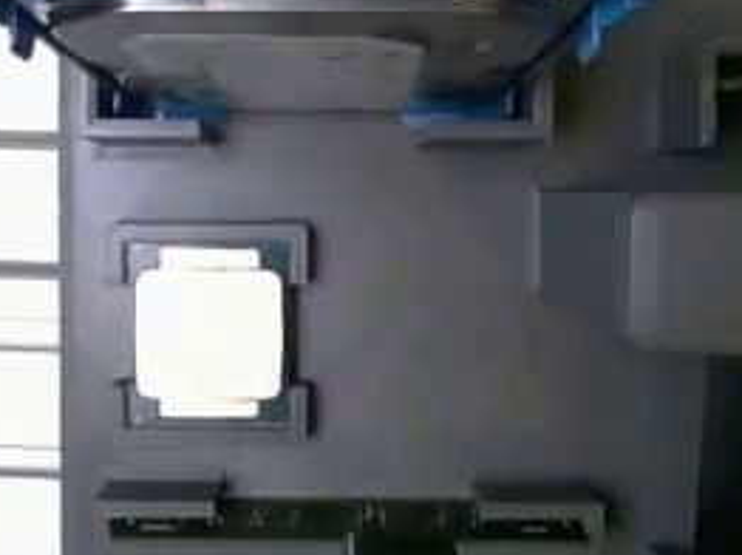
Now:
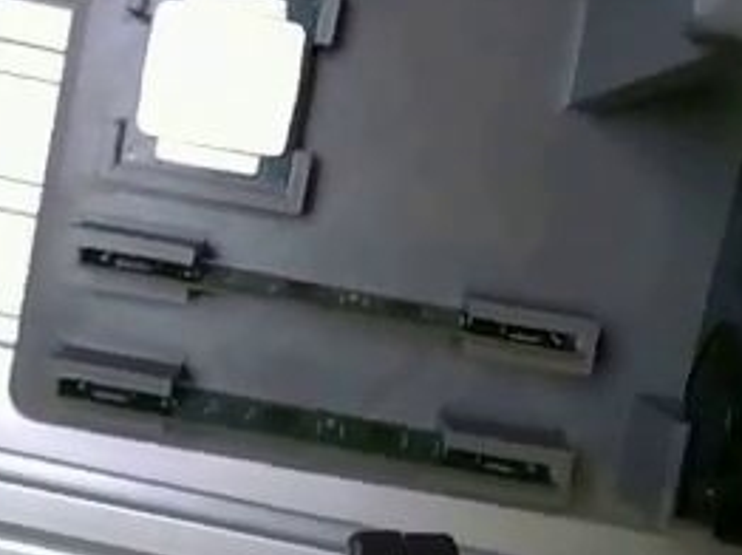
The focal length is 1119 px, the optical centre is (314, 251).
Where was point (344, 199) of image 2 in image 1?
[344, 415]
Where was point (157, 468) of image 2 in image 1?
out of view
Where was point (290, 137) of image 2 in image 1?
[283, 377]
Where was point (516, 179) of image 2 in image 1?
[502, 370]
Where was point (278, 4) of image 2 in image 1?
[250, 254]
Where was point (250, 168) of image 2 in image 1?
[251, 412]
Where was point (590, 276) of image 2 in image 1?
[587, 447]
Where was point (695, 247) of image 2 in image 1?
[681, 403]
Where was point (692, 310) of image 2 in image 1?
[689, 462]
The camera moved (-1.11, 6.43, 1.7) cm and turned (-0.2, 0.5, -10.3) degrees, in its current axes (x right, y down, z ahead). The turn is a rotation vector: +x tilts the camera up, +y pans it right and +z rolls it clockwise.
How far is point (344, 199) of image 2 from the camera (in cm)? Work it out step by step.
Match in image 1: (344, 415)
Lens distortion: small
Without the rotation = (344, 415) rotated by (0.2, -0.5, 10.3) degrees = (305, 413)
Disparity in y = 413 - 199 = 214 px
Pixels from centre = 413 - 251 = 162 px
Depth = (focal length * move down - pixels from centre * move ahead) / disparity = (1119 * 6.43 - 162 * 1.7) / 214 = (7195.17 - 275.4) / 214 = 6919.77 / 214 = 32.3 cm
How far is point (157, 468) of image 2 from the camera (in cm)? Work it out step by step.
Match in image 1: out of view, so can't triangulate
Estimated depth ~ 33.1 cm
